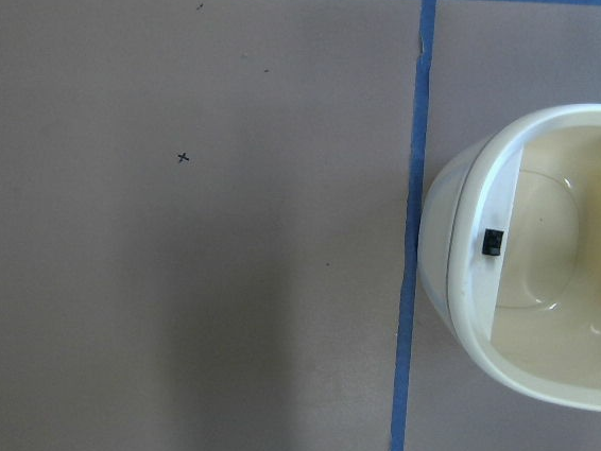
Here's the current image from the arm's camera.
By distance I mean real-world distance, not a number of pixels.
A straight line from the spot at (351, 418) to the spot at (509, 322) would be 13.2 centimeters long.
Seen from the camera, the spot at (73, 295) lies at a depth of 36.6 centimeters.
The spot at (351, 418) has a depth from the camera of 35.8 centimeters.
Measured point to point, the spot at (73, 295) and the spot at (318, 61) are 24.6 centimeters apart.
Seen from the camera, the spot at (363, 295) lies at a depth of 35.3 centimeters.
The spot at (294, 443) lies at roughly 36.2 centimeters from the camera.
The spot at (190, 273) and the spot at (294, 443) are 14.6 centimeters apart.
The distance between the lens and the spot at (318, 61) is 34.6 centimeters.
